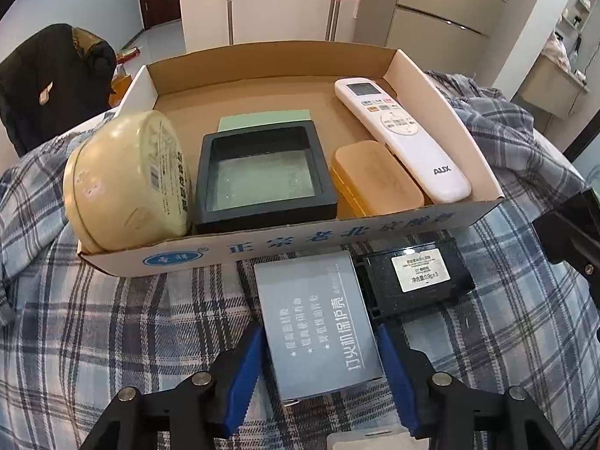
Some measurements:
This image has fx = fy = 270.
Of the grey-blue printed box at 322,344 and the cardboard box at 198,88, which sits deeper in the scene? The cardboard box
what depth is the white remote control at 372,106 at 0.182 meters
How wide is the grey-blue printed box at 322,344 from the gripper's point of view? 0.045 meters
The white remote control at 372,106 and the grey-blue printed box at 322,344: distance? 0.174 meters
